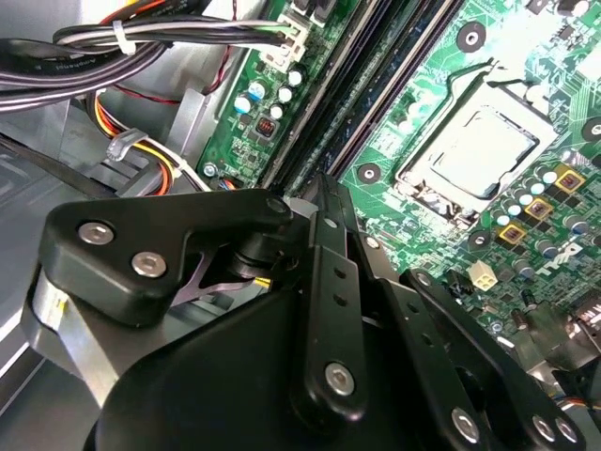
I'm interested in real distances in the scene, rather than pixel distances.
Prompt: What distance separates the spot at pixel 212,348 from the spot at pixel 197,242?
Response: 0.033 meters

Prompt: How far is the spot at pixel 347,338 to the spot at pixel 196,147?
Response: 0.162 meters

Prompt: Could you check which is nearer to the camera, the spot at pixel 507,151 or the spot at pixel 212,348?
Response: the spot at pixel 212,348

